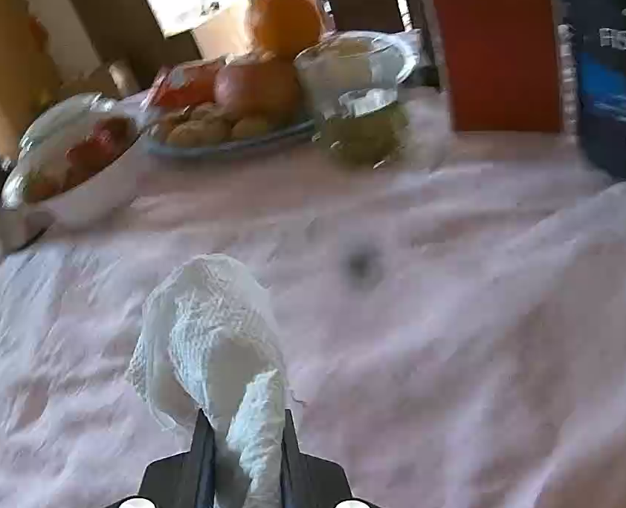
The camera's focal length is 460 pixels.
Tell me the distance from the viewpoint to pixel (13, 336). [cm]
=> Its depth is about 28.1 cm.
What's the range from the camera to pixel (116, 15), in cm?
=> Somewhere near 198.8 cm.
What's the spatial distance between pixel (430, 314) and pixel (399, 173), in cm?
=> That's roughly 13.3 cm.
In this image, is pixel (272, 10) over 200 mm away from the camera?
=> Yes
